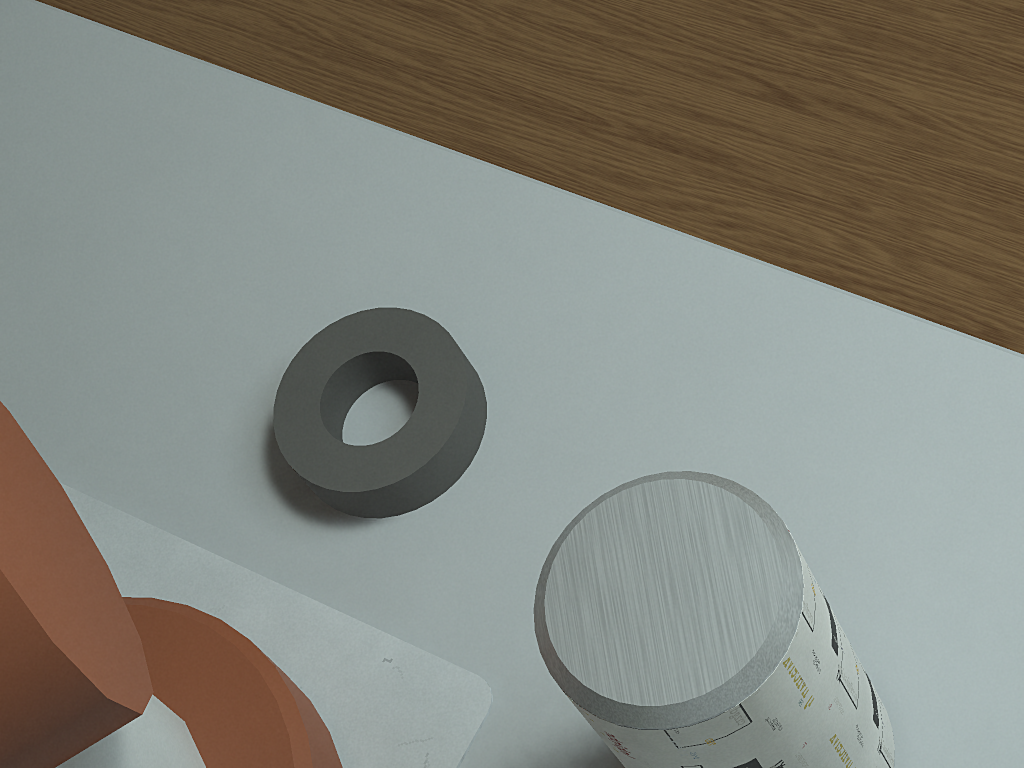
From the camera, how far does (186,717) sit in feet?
2.460

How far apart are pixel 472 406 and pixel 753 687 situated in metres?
0.208

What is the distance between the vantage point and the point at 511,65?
1.668m

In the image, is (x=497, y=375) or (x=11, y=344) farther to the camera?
(x=11, y=344)

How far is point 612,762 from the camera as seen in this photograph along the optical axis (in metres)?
0.743

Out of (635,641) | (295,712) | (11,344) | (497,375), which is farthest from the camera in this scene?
(11,344)

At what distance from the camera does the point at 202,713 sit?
0.749 m

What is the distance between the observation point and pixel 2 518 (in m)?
0.606

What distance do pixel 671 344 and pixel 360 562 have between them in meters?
0.114

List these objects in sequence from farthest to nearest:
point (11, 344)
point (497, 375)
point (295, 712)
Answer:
point (11, 344) > point (497, 375) > point (295, 712)

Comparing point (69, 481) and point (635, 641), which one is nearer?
point (635, 641)

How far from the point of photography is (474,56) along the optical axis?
5.514 feet

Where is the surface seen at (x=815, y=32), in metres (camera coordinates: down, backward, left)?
(-0.213, -1.607, -0.184)

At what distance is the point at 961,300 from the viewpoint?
149.1 centimetres

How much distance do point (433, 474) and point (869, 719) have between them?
16.8cm

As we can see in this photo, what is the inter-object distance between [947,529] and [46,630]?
275mm

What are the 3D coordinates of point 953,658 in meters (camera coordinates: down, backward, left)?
(0.075, -0.725, -0.121)

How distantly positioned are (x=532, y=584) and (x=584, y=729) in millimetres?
49

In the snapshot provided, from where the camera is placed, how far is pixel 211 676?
75.4cm

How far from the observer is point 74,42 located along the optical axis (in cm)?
93.3

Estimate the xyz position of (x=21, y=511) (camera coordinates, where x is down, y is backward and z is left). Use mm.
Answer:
(30, -627, 116)

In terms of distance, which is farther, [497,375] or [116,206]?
[116,206]

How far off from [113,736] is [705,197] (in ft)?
3.087
